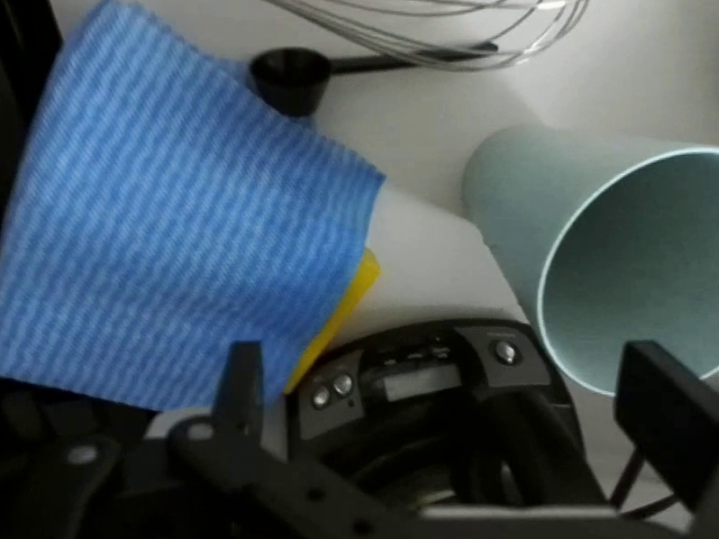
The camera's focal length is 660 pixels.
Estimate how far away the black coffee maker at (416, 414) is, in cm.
34.3
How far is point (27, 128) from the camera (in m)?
0.27
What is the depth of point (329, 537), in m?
0.08
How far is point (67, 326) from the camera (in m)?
0.29
